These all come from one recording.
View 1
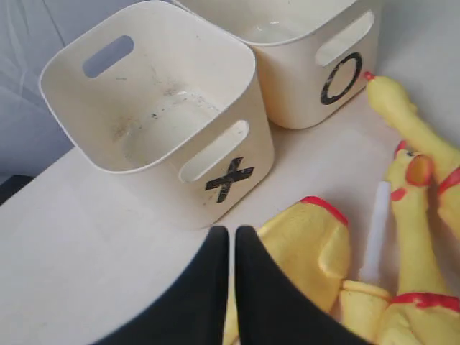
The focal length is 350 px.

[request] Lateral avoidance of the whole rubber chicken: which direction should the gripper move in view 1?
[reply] left
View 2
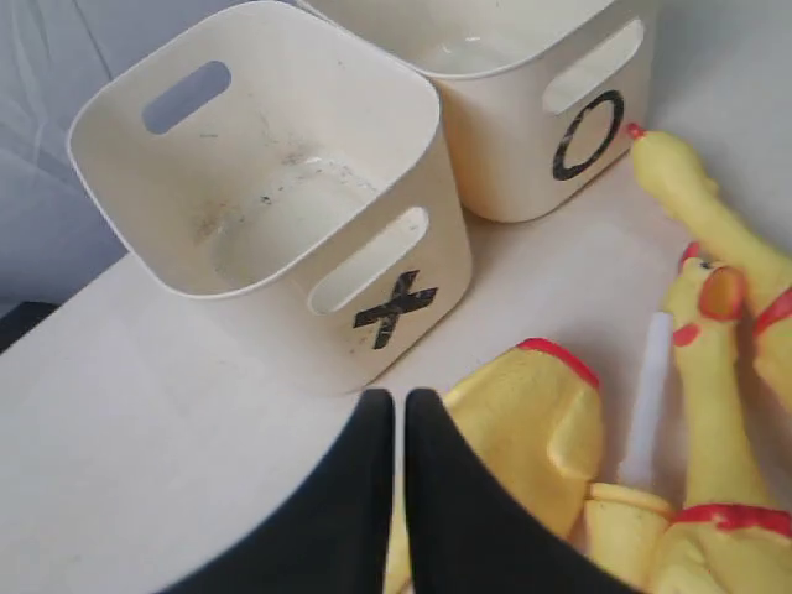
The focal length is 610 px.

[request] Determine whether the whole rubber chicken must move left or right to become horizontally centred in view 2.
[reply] left
